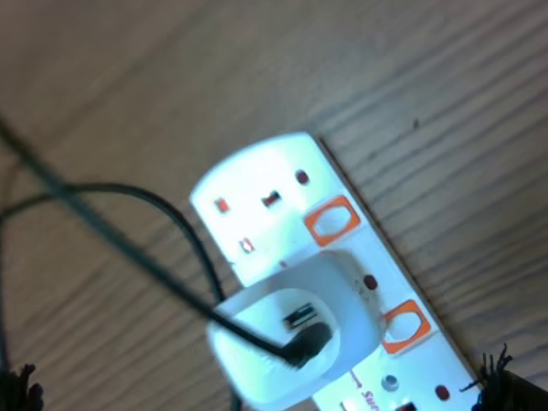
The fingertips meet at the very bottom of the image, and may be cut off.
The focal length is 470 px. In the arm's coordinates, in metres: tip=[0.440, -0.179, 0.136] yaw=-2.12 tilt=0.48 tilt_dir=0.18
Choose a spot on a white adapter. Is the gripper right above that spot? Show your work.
White adapter: at (306, 296)
Spot straight below the gripper: (330, 298)
Error right in the image ≈ -0.009 m
Error up in the image ≈ 0.000 m
Image right, in the arm's axes = (cos(yaw), sin(yaw)) = (cos(-2.12), sin(-2.12)) = (-0.522, -0.853)
Image up, in the arm's axes = (-sin(yaw), cos(yaw)) = (0.853, -0.522)
Move = error right · image right + error up · image up = -0.009 · (-0.522, -0.853) + 0.000 · (0.853, -0.522) = (0.005, 0.008) m
Goal = tip + move = (0.440, -0.179) + (0.005, 0.008) = (0.445, -0.171) m
Length of the move = √(0.005² + 0.008²) = 0.009 m
Lined up (within 0.02 m)? 0.009 < 0.02, so yes
